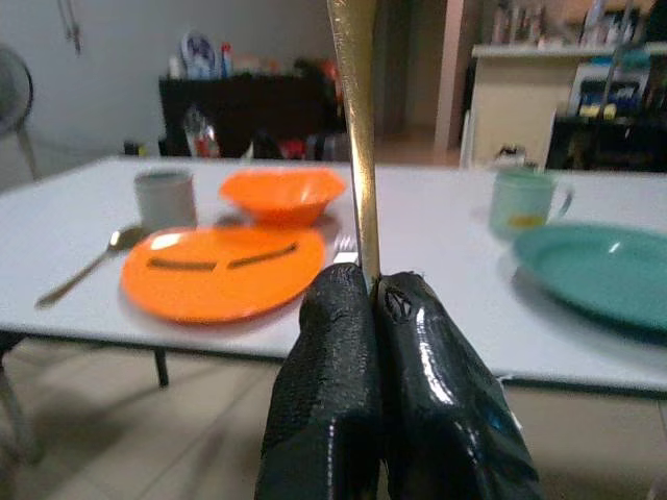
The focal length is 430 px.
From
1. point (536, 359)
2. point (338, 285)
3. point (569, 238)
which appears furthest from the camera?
point (569, 238)

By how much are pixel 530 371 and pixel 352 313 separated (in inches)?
12.27

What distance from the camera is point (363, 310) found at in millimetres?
75

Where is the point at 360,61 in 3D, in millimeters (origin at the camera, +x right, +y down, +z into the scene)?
(5, -41, 93)

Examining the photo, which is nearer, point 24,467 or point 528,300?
point 528,300

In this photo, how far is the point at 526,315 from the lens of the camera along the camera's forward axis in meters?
0.393

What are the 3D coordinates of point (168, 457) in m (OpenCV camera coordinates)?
(-0.390, 0.481, 0.976)

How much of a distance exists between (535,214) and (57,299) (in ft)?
1.801

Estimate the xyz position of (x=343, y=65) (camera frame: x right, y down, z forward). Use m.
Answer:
(0.001, -0.041, 0.094)

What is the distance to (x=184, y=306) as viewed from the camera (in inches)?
15.22

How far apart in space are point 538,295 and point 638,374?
0.112 meters

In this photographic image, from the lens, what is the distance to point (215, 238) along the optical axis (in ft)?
1.727

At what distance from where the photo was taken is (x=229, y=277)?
447 millimetres

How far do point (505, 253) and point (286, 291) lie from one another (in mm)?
267

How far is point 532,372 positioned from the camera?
1.092ft

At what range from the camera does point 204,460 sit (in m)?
0.968

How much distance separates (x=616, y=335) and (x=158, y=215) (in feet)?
1.675

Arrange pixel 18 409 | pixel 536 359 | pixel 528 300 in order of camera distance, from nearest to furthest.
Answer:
pixel 536 359 → pixel 528 300 → pixel 18 409

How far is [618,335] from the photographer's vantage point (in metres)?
0.366

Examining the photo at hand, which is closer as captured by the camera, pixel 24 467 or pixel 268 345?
pixel 268 345

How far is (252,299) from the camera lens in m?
0.403

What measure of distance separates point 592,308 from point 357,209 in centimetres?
36.3

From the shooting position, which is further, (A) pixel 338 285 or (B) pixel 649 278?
(B) pixel 649 278
